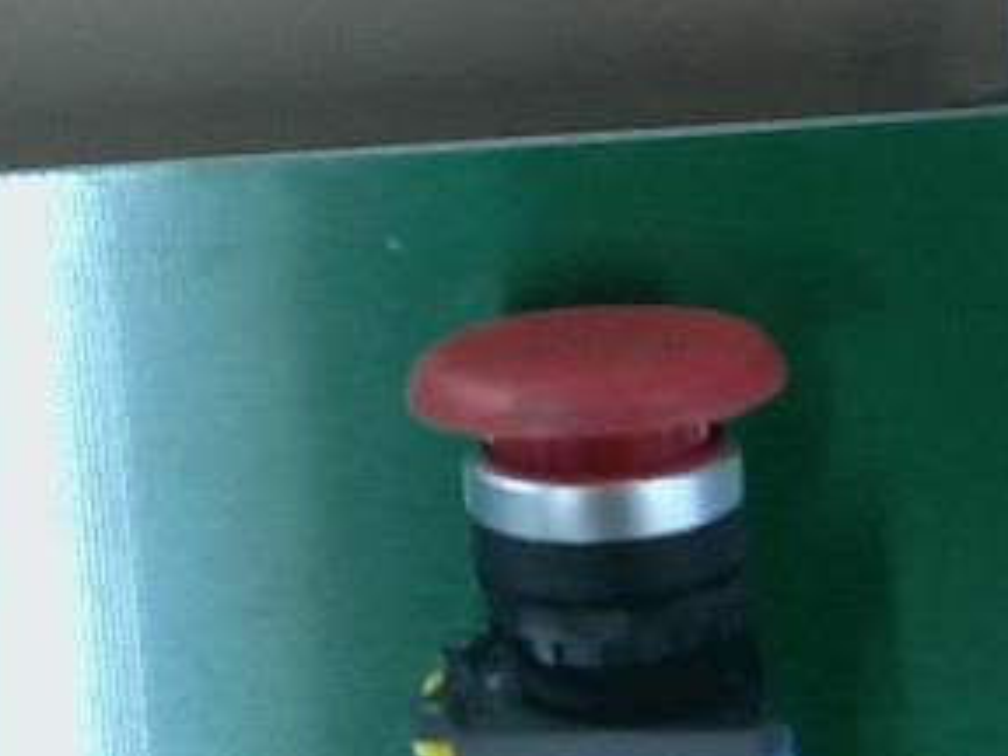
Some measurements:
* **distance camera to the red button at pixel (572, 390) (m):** 0.170
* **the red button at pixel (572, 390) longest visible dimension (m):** 0.040
